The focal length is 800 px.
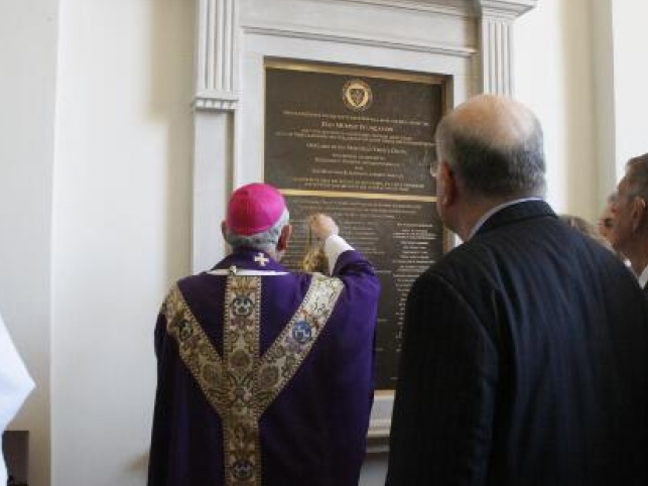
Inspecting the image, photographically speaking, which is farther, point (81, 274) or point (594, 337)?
point (81, 274)

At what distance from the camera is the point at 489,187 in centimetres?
158

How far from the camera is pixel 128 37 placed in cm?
353

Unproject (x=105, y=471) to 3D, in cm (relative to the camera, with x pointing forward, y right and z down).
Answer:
(334, -92, 96)

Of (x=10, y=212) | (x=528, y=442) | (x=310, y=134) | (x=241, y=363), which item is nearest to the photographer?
(x=528, y=442)

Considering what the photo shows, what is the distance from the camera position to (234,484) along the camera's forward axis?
8.77 feet

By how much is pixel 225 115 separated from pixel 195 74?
223 mm

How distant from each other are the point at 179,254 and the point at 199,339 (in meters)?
0.98

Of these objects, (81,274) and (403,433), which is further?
(81,274)

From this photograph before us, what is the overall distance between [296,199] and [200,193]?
474 millimetres

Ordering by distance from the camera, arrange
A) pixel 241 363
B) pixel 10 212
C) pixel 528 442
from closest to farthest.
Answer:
1. pixel 528 442
2. pixel 241 363
3. pixel 10 212

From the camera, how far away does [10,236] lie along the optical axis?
10.4ft

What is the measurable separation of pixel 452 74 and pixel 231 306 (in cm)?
205

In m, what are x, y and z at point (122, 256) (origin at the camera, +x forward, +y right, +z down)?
(3.45, -0.87, 0.06)

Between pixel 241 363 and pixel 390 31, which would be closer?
pixel 241 363

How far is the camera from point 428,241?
3988 mm

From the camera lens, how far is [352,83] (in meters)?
3.92

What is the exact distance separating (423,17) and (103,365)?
2292 millimetres

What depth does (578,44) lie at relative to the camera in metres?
4.49

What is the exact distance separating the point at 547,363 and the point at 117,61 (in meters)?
2.64

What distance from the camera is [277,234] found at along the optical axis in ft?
8.96

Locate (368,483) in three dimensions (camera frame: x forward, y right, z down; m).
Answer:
(3.78, 0.21, 1.14)

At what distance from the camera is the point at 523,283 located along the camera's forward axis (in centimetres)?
146
